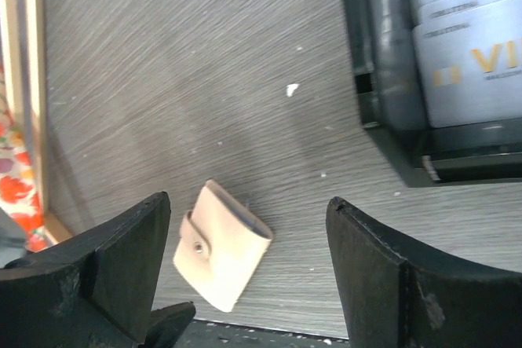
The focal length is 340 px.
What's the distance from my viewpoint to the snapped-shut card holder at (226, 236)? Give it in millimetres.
About 282mm.
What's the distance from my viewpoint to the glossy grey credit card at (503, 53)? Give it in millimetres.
About 149mm.
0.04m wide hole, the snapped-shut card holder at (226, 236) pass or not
No.
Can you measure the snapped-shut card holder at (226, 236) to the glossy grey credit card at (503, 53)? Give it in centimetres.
About 21.8cm.
